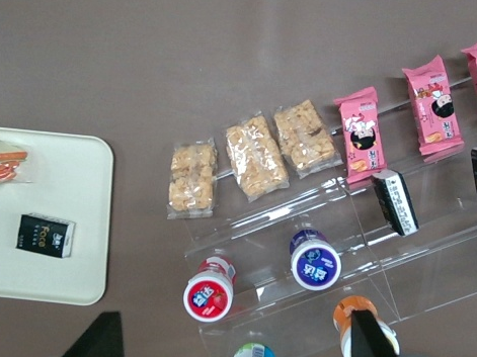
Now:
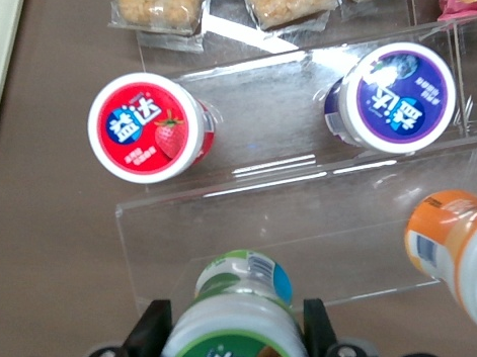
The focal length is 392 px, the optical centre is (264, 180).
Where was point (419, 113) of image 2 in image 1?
[325, 272]
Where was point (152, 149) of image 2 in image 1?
[213, 307]
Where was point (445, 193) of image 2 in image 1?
[347, 300]
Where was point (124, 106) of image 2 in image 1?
[198, 291]
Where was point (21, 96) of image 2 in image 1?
[118, 250]
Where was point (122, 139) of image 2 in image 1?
[199, 305]
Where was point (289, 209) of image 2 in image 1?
[277, 316]
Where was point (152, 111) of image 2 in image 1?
[210, 292]
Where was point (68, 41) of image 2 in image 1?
[139, 215]
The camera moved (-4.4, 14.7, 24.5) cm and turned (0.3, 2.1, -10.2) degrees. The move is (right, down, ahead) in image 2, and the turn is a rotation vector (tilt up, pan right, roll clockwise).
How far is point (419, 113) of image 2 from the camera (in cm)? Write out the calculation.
In image 1: (325, 272)
Lens distortion: small
With the camera's turn undone = (325, 272) rotated by (-0.3, -2.1, 10.2) degrees = (293, 282)
Disparity in y = 282 - 113 = 169 px
Pixels from centre = 282 - 180 = 102 px
Depth = (focal length * move down - pixels from centre * move ahead) / disparity = (392 * 14.7 - 102 * 24.5) / 169 = (5762.4 - 2499) / 169 = 3263.4 / 169 = 19.3 cm
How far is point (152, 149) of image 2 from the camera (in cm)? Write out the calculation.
In image 1: (213, 307)
Lens distortion: small
With the camera's turn undone = (213, 307) rotated by (-0.3, -2.1, 10.2) degrees = (176, 298)
Disparity in y = 298 - 149 = 149 px
Pixels from centre = 298 - 180 = 118 px
Depth = (focal length * move down - pixels from centre * move ahead) / disparity = (392 * 14.7 - 118 * 24.5) / 149 = (5762.4 - 2891) / 149 = 2871.4 / 149 = 19.3 cm
